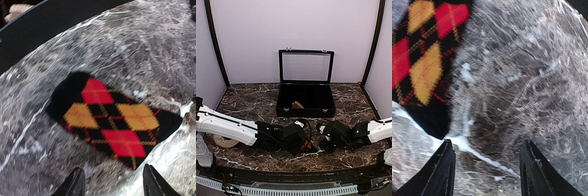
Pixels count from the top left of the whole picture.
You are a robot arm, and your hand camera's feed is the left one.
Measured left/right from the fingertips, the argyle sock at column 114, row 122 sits 0.2 cm right.
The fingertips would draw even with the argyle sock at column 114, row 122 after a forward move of 7.9 cm.
